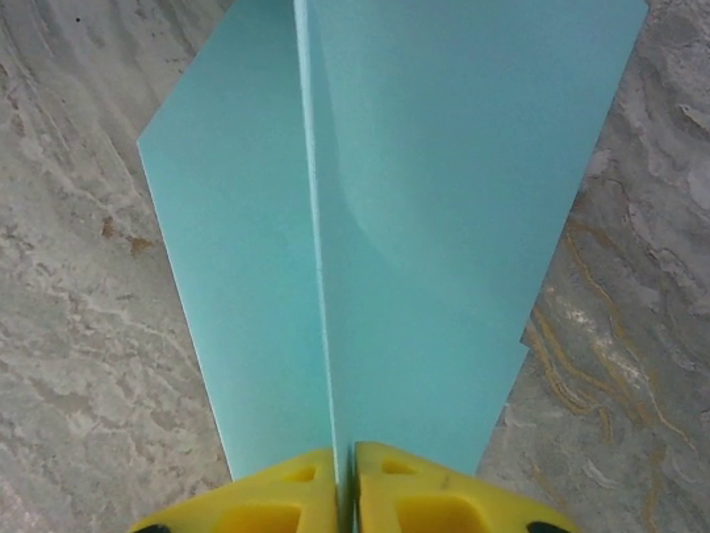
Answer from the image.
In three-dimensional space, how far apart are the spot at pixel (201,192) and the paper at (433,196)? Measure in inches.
Approximately 2.1 in.
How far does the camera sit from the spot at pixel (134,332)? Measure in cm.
Approximately 10.7 cm.
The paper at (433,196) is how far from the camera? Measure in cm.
Approximately 12.3 cm.
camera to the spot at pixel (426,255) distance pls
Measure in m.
Approximately 0.119 m.
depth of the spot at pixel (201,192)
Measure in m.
Approximately 0.115 m.
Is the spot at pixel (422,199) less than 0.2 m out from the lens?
Yes.
